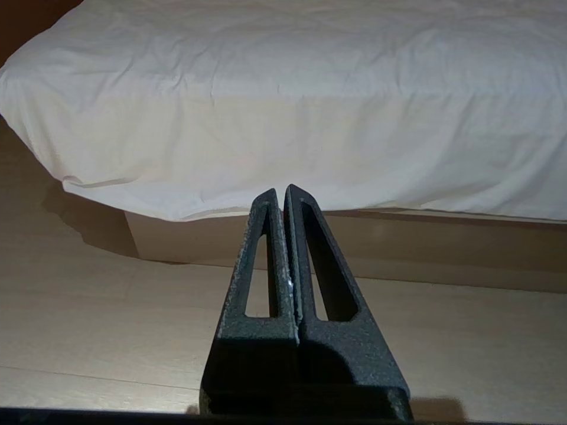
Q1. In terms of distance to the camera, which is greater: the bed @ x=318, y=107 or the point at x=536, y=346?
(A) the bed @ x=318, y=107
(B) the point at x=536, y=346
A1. (B) the point at x=536, y=346

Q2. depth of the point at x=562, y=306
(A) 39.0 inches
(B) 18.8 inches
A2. (A) 39.0 inches

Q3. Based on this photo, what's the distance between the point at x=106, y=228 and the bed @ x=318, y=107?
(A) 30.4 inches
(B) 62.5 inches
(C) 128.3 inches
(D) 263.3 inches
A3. (A) 30.4 inches

